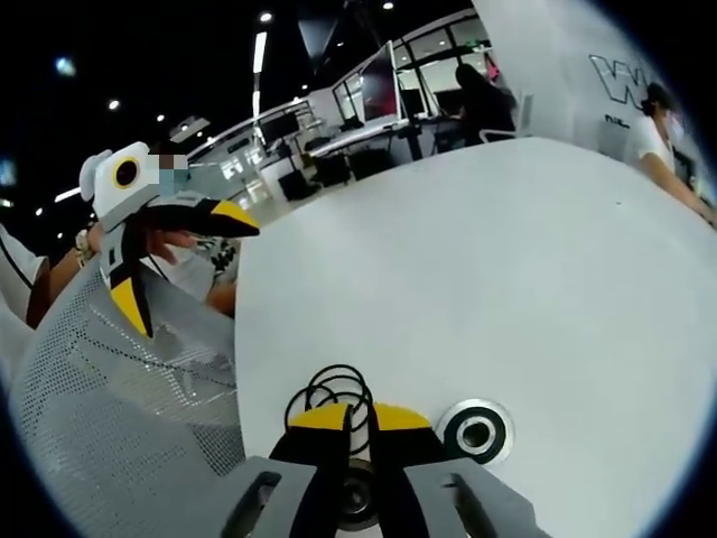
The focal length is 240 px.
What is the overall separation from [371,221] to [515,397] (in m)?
0.28

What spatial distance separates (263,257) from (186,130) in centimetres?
489.7

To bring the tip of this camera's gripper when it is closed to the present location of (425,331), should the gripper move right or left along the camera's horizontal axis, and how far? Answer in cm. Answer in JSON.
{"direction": "right", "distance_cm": 4.2}

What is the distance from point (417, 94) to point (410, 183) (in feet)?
8.44

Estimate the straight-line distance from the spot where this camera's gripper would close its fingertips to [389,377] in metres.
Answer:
0.03

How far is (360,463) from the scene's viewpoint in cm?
9.4

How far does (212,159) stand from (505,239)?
5.67 m

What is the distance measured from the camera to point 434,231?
261 mm

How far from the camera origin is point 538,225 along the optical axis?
214 mm

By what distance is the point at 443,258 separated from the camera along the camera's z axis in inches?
8.68

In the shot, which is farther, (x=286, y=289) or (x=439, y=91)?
(x=439, y=91)

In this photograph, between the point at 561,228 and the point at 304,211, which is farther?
the point at 304,211

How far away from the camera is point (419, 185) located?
39.1 centimetres

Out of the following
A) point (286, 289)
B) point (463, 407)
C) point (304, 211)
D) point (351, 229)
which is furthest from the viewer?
point (304, 211)

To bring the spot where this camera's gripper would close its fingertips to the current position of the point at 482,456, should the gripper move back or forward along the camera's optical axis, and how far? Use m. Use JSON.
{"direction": "back", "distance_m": 0.049}

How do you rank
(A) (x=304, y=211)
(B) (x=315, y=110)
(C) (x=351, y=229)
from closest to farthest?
(C) (x=351, y=229) → (A) (x=304, y=211) → (B) (x=315, y=110)

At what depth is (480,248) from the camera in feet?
0.71

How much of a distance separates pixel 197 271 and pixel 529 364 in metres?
0.64

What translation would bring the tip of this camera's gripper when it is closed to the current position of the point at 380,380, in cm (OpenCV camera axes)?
(0.8, 0.1, 2.1)

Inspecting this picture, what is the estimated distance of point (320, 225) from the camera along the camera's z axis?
37.0 cm

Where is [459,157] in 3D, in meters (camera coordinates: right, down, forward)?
(0.244, -0.315, 0.492)

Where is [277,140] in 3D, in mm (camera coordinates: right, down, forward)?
(-1221, -2089, 2833)

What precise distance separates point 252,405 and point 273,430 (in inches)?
1.27

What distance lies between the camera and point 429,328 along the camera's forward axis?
165 millimetres

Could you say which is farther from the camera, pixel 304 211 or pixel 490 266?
pixel 304 211

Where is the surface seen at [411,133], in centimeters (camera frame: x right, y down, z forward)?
(14.8, -44.4, 58.7)

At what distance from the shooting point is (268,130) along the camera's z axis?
8.728 ft
